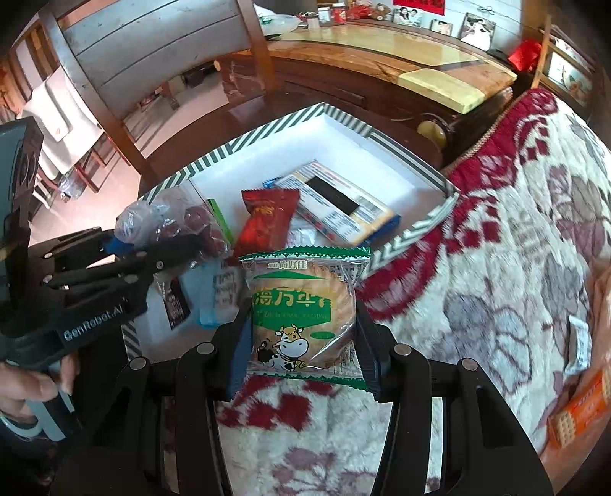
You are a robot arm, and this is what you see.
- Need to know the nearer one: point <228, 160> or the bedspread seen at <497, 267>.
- The bedspread seen at <497, 267>
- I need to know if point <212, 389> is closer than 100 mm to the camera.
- Yes
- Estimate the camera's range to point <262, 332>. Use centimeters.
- ~9.7 cm
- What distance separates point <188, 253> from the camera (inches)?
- ~5.8 in
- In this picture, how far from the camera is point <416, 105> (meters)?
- ~0.418 m
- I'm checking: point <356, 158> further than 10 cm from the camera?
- Yes
